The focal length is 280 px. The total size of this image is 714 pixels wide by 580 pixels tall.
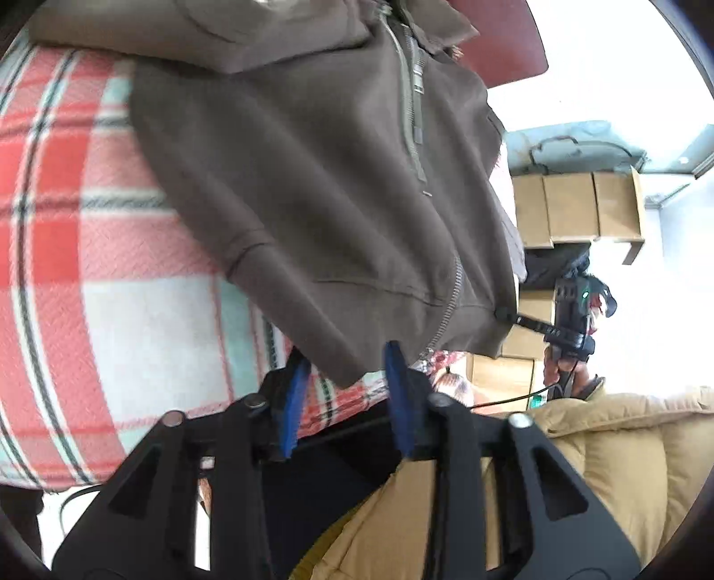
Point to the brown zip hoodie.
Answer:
[321,188]

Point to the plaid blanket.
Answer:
(89,249)

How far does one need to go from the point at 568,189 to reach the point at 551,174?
0.131 m

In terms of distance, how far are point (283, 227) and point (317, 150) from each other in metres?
0.050

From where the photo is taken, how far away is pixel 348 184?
0.153m

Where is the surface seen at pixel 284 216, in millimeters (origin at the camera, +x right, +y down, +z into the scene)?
(-33, -35, 131)

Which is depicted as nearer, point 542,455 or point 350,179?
point 542,455

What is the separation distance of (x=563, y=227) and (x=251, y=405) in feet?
5.230

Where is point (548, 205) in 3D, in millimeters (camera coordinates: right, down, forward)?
(1063, -430, 1139)

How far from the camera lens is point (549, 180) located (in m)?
1.105

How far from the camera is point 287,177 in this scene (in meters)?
0.128

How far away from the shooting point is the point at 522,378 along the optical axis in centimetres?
124.0

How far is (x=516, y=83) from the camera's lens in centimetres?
51.4

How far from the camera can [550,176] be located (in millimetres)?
1093

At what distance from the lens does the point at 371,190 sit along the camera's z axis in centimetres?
15.8

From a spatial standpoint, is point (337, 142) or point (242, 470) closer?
point (242, 470)

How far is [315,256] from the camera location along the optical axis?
0.142 m

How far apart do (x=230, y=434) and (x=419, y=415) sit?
0.172 ft

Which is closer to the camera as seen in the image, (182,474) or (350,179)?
(182,474)
